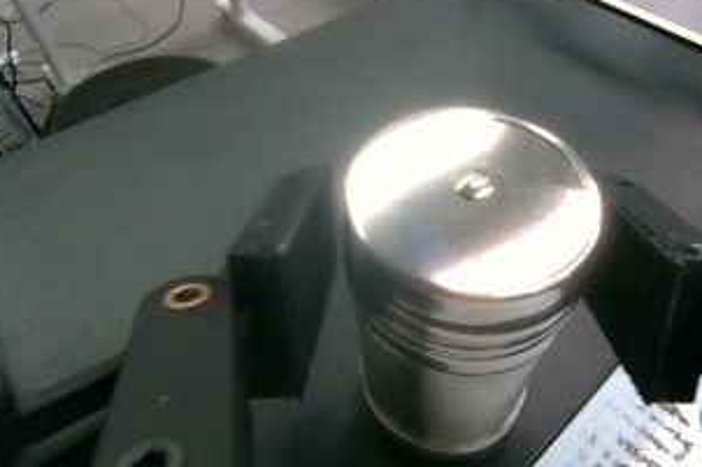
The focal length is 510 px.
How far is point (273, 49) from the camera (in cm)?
23.8
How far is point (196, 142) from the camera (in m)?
0.195
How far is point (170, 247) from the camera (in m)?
0.163
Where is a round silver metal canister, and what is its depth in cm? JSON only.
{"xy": [473, 196], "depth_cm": 7.7}
